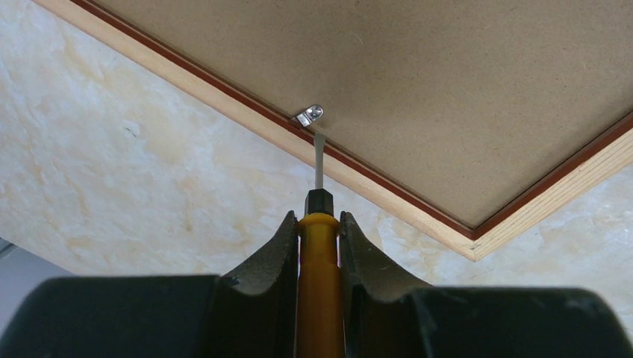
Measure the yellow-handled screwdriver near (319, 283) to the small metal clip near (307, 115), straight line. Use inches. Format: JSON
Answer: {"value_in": 4.2}
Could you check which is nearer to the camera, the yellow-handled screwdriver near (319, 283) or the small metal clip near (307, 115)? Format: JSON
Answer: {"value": "yellow-handled screwdriver"}
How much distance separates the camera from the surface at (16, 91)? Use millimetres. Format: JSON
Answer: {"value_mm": 266}
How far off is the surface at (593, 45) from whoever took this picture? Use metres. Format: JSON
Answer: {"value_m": 0.129}
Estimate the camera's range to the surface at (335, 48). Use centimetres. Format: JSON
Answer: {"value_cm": 16.0}
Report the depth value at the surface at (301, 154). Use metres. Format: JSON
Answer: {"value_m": 0.191}
